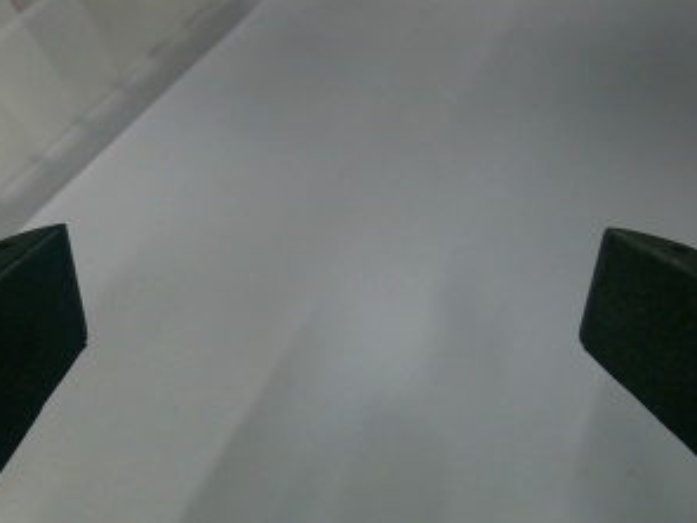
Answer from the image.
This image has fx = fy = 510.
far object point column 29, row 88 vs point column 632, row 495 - point column 29, row 88
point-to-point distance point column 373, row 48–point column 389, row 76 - 0.021m
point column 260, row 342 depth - 0.150m
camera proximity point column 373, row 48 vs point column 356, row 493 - point column 356, row 493
